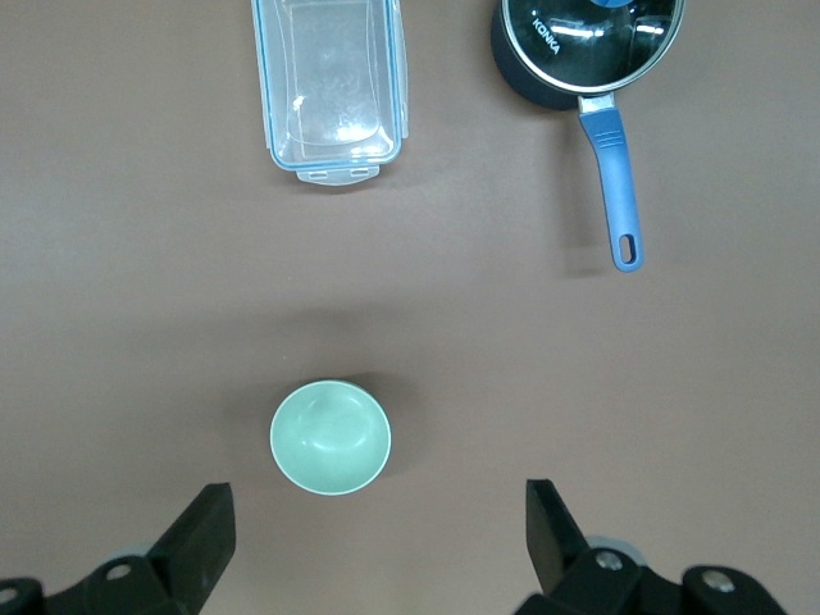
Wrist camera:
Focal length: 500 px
### Which direction along each gripper axis, and how far, to get the fingertips on the blue handle at (602,124) (inches)? Number only. Count right and up and forward as positive.
(+7.4, +7.7, +12.4)

